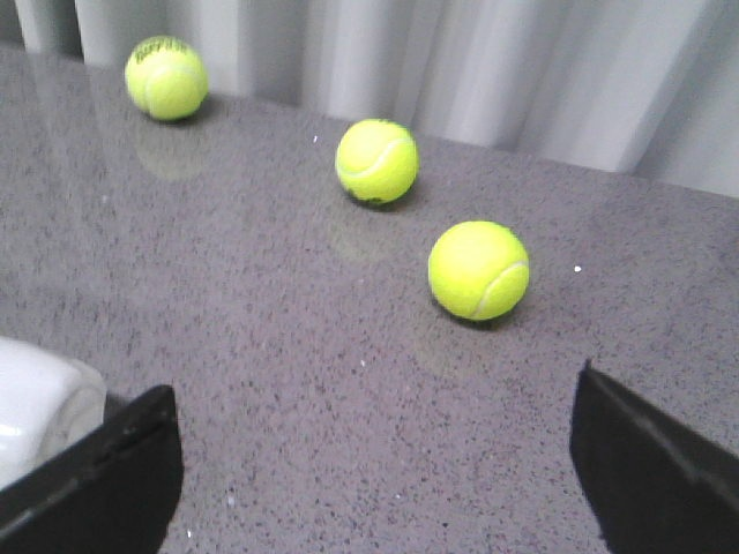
How far is the surface at (261, 298) from the surface at (298, 51)? Roughly is fine.
Answer: I get 32 cm.
What's the distance from my viewpoint to the surface at (261, 298)? Roughly is fine.
Answer: About 38 cm.
What's the camera's distance to the surface at (639, 283)? Roughly is fine.
Answer: It's roughly 46 cm from the lens.
I want to know how far the surface at (298, 51) is from the camera. Roughly is fine.
Answer: 59 cm from the camera.
What is the distance between the camera and the surface at (654, 528)? Roughly is fine.
Answer: 9 cm.
Which of the surface at (452, 117) and the surface at (584, 486) is at the greater distance from the camera?
Answer: The surface at (452, 117) is further.
If I'm looking through this camera, how far away is the surface at (371, 469)? Roughly is fine.
Answer: Maybe 30 cm.
